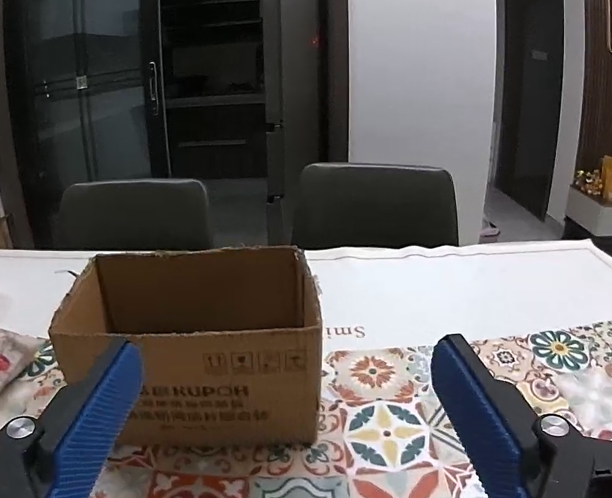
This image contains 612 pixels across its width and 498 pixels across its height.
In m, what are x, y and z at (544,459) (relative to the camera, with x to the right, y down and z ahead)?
(0.050, 0.044, 0.068)

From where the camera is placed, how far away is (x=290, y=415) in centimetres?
35.8

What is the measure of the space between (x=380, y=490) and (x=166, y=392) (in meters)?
0.211

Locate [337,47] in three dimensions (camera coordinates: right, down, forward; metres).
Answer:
(0.120, -0.715, 1.362)

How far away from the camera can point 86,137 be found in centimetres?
157.4

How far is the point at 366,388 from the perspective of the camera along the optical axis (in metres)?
0.456

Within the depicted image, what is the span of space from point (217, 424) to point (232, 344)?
10.0cm

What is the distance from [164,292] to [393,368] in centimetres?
28.4

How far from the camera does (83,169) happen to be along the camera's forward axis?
164.1 cm

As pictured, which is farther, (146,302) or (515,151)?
(515,151)

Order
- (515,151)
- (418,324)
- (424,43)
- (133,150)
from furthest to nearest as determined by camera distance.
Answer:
(515,151) > (133,150) > (424,43) > (418,324)

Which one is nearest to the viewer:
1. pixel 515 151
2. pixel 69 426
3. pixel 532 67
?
pixel 69 426

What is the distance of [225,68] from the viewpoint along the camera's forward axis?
10.769 feet

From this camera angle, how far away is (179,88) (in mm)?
3286

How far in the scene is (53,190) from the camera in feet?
5.489

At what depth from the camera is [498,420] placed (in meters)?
0.081

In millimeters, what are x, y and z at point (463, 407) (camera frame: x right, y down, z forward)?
(41, 41, 96)

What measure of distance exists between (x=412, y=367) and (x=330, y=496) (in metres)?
0.208

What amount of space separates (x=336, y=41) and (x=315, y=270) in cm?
100.7

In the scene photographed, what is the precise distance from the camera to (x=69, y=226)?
825mm

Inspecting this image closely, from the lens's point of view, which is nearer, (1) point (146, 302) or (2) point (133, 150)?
(1) point (146, 302)

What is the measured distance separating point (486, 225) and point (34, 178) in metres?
2.286
